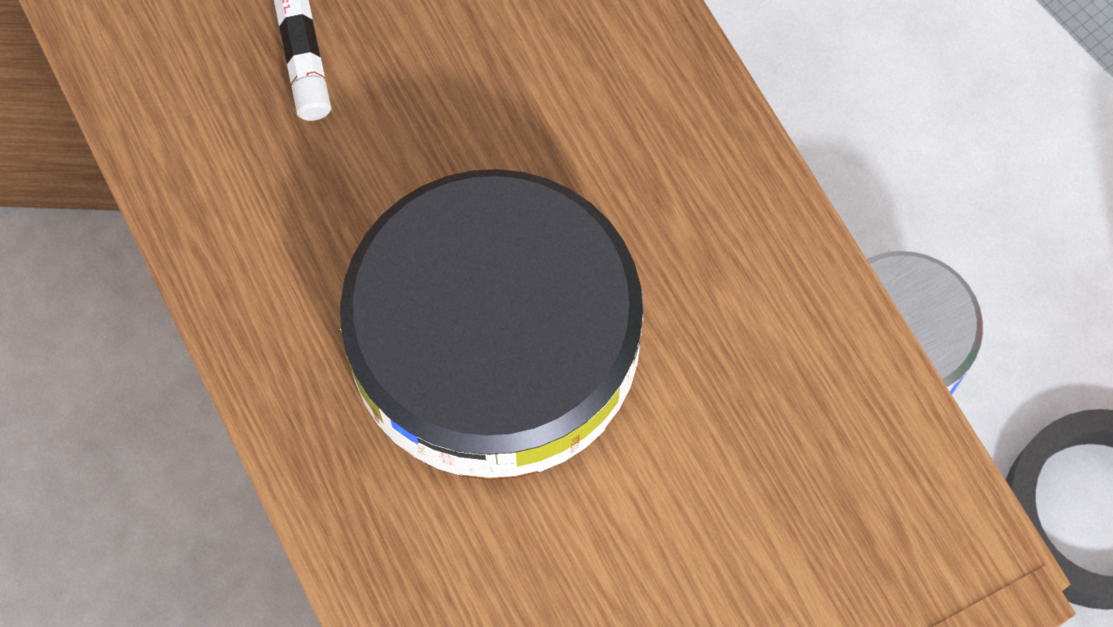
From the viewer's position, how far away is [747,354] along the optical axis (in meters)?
0.54

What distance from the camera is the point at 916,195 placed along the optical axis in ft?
3.36

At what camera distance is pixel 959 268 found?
100.9cm

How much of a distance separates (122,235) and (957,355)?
17.98 inches

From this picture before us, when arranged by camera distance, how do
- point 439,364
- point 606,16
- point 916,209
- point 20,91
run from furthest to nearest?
1. point 916,209
2. point 20,91
3. point 606,16
4. point 439,364

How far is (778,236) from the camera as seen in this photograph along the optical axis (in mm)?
557

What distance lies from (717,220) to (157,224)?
0.17 meters

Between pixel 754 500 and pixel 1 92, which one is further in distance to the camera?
pixel 1 92

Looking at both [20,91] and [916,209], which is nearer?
[20,91]

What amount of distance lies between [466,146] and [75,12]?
133mm

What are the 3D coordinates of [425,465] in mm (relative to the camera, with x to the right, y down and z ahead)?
(-38, 44, 533)

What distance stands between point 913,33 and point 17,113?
0.50m

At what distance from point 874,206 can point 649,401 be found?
0.51m

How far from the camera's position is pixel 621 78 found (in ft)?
1.89

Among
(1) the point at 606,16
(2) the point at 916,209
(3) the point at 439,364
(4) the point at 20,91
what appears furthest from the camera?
(2) the point at 916,209

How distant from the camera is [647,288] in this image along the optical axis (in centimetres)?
55.1

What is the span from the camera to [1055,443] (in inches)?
37.40

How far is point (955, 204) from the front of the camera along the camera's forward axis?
102.2cm

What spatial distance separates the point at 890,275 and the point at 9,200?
479 mm

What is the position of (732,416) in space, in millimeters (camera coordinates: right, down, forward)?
(51, 30, 538)

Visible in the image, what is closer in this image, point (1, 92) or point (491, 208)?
point (491, 208)

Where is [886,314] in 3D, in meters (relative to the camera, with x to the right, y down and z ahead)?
(0.098, 0.000, 0.548)

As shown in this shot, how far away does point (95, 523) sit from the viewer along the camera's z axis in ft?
3.15
